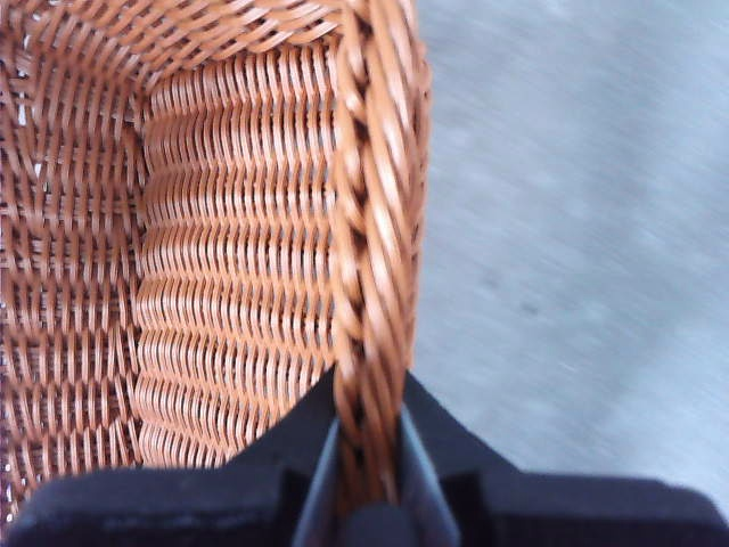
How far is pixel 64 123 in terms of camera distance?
208mm

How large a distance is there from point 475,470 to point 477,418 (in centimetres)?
21.2

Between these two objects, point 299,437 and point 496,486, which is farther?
point 299,437

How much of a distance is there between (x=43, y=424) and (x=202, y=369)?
7.0 centimetres

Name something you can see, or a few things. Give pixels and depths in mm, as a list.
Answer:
- wicker basket [228, 274]: 198 mm

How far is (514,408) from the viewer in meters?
0.28

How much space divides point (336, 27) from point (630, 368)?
21.5 centimetres

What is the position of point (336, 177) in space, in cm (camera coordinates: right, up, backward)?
(-0.7, 1.8, -9.9)

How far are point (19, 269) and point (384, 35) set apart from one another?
179mm

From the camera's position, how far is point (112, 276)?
8.98 inches

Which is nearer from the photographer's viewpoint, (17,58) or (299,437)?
(299,437)

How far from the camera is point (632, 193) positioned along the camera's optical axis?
0.877ft

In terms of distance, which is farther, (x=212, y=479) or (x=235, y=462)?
(x=235, y=462)

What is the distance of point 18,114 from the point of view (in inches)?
7.66

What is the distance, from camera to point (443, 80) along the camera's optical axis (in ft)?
0.98

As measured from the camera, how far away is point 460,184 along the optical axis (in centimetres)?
29.2

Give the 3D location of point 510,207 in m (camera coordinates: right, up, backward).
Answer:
(0.076, 0.035, -0.283)

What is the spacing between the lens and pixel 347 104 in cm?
9.2
